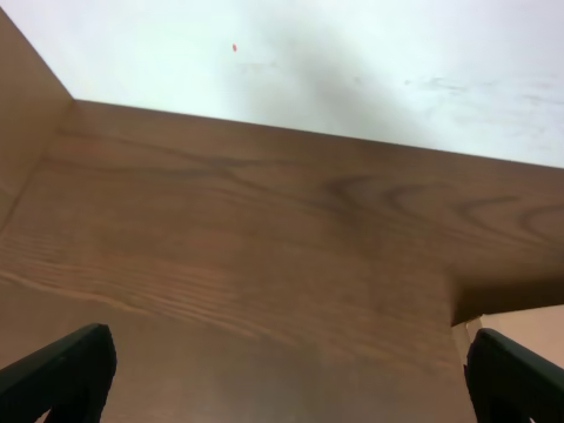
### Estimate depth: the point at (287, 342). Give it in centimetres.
52.7 cm

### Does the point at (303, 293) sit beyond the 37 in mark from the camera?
no

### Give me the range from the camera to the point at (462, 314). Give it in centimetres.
52.6 cm

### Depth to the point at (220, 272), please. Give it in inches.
22.7 in

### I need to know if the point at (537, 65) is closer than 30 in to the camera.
yes

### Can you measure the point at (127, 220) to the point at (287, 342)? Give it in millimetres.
324 mm

